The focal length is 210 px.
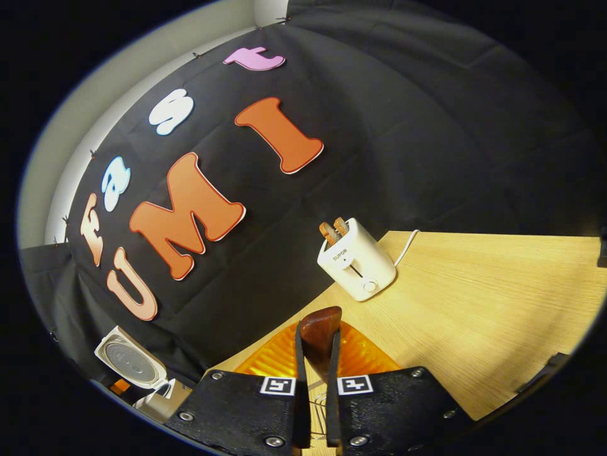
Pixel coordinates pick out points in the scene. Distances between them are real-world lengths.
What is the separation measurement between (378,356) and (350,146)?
25.37 inches

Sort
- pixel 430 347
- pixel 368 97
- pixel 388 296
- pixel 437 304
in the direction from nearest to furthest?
pixel 430 347 < pixel 437 304 < pixel 388 296 < pixel 368 97

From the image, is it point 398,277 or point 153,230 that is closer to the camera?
point 398,277

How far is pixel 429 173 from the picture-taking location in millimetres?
527

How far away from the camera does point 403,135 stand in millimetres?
520

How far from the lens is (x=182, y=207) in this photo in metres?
0.55

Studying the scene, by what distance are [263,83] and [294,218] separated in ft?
1.88

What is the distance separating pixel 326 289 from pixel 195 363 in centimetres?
68.6

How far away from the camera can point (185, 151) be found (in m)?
0.54

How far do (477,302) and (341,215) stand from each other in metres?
0.48

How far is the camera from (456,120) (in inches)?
16.04

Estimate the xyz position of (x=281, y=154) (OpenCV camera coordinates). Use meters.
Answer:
(-0.068, -0.249, 0.570)

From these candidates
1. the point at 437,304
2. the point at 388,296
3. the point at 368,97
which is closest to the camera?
the point at 437,304

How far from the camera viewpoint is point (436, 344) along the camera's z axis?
18.6 cm

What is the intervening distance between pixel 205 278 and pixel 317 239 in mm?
395

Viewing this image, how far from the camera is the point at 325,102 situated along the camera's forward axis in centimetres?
56.7

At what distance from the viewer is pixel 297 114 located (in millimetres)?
564

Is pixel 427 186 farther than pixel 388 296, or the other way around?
pixel 427 186

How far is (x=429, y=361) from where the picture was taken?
17.0 cm

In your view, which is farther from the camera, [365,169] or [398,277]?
[365,169]

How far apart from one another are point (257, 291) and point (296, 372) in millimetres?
581

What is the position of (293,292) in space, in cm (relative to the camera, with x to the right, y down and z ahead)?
(-3.6, 23.8, 63.0)

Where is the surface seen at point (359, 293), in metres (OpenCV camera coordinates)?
(0.123, 0.165, 0.415)
